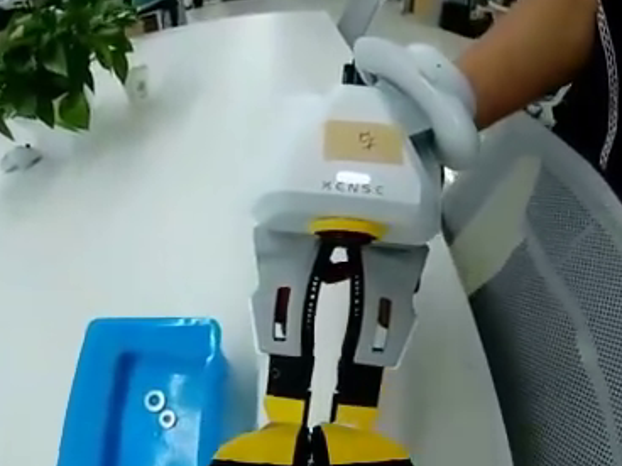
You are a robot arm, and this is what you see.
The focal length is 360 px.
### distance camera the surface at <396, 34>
Around 375 cm.

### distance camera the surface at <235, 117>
Around 62 cm.

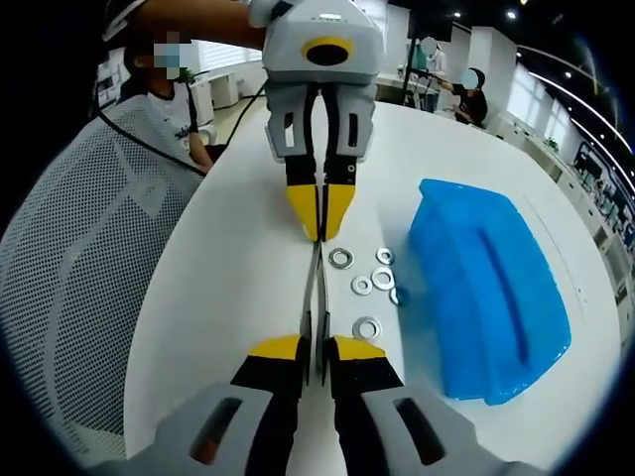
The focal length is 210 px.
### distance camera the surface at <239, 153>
Around 28 cm.

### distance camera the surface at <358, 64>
Around 9 cm.

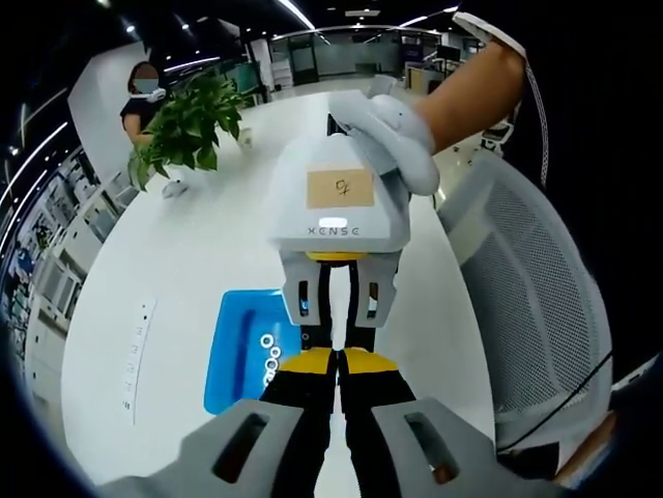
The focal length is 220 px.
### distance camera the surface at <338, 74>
Around 491 cm.

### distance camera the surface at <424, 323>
Around 27 cm.

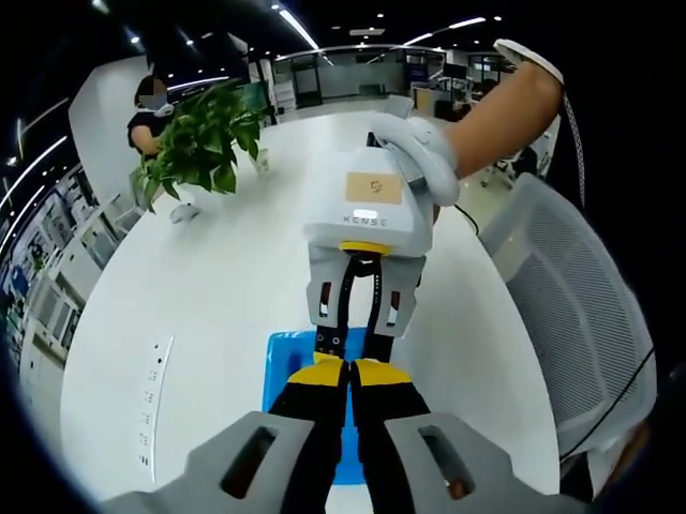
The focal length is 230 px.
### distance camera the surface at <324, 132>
Around 103 cm.

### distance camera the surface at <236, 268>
Around 40 cm.

